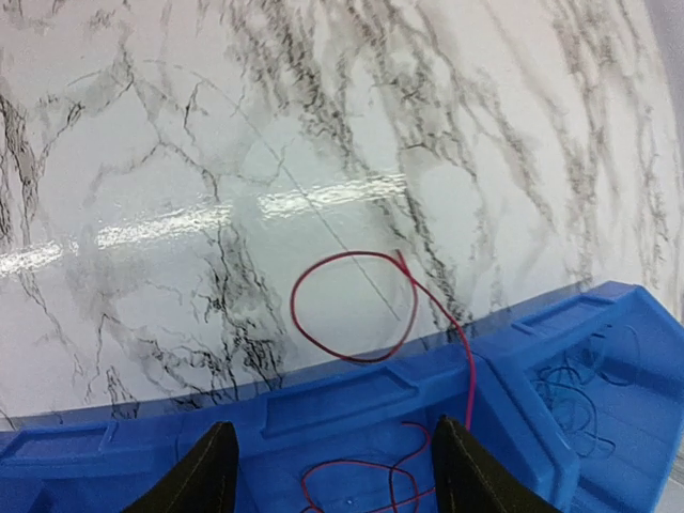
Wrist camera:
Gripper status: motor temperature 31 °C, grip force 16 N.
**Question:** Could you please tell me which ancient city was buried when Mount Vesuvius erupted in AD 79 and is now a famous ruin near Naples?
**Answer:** Pompeii

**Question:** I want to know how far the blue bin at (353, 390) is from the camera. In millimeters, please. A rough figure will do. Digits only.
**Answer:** 174

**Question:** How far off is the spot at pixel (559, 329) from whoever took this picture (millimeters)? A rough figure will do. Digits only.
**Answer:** 183

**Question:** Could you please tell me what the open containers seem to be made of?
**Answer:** Smooth plastic

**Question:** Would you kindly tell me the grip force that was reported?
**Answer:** The reported grip force is 16 N.

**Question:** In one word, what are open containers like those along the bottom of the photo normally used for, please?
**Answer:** Storage

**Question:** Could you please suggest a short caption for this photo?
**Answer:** Red wire looped over blue bins

